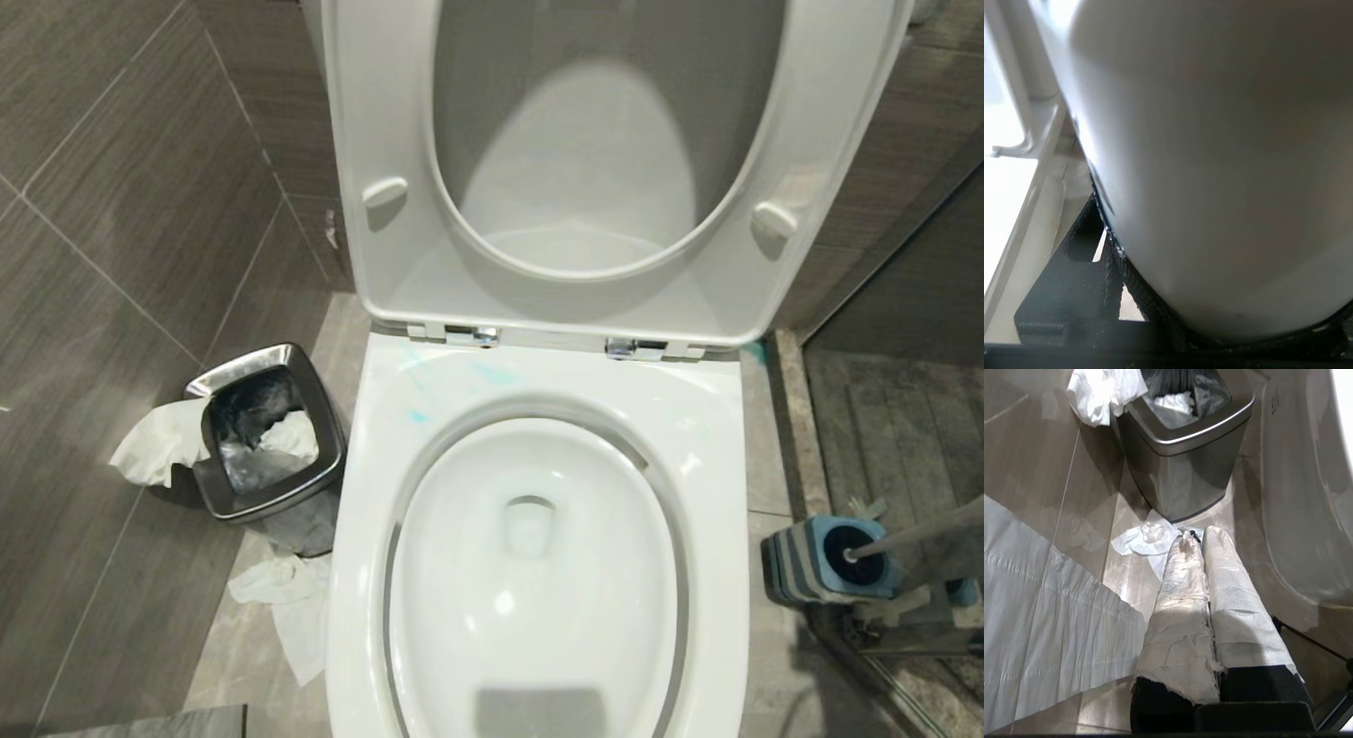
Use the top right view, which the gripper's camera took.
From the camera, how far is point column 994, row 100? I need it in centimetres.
34 cm
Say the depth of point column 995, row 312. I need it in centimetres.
40 cm
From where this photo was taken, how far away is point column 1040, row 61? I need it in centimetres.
36 cm
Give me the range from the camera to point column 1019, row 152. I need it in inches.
16 in
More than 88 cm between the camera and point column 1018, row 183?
no
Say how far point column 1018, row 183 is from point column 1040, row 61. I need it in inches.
6 in
